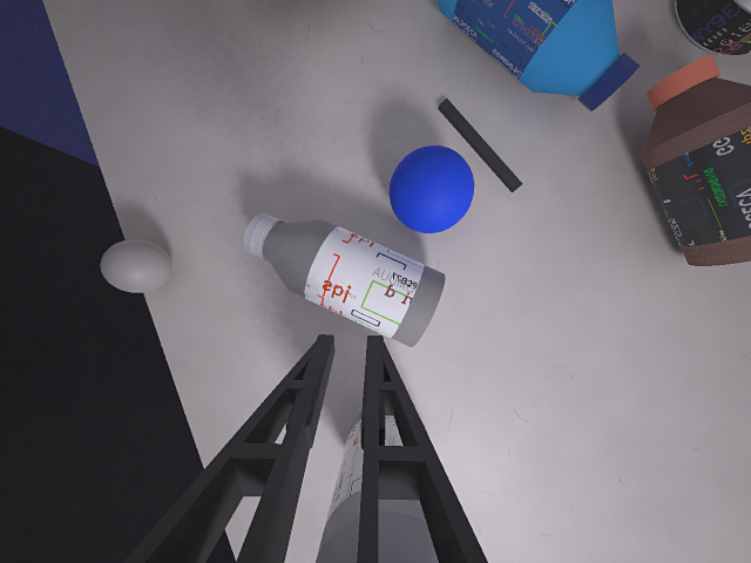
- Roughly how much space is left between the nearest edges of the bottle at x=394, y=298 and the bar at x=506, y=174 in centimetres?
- About 9.0 centimetres
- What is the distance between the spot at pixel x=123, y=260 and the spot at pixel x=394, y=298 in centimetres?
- About 18.6 centimetres
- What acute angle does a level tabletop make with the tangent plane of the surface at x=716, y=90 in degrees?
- About 36 degrees
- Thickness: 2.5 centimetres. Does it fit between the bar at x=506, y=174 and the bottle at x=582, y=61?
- Yep
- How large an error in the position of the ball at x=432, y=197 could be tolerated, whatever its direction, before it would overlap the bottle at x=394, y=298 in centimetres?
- About 1.9 centimetres
